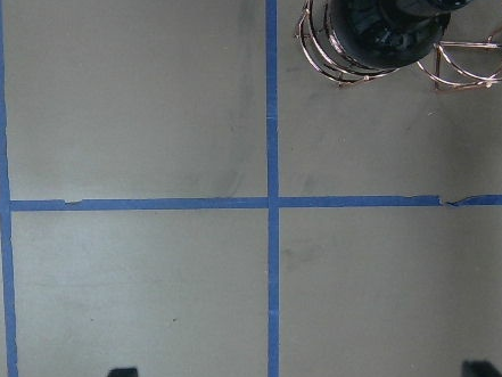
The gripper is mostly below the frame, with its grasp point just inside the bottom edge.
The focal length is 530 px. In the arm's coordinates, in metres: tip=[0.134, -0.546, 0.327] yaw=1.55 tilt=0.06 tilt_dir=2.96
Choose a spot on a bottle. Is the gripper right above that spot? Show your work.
Bottle: pixel (389, 3)
Spot straight below the gripper: (268, 233)
Offset right in the image ≈ 0.060 m
Offset up in the image ≈ 0.146 m
Image right, in the arm's axes = (cos(yaw), sin(yaw)) = (cos(1.55), sin(1.55)) = (0.021, 1.000)
Image up, in the arm's axes = (-sin(yaw), cos(yaw)) = (-1.000, 0.021)
Move = offset right · image right + offset up · image up = 0.060 · (0.021, 1.000) + 0.146 · (-1.000, 0.021) = (-0.145, 0.063) m
Goal = tip + move = (0.134, -0.546) + (-0.145, 0.063) = (-0.011, -0.483) m
Length of the move = √((-0.145)² + 0.063²) = 0.158 m
Lined up (within 0.02 m)? 0.158 ≥ 0.02, so no
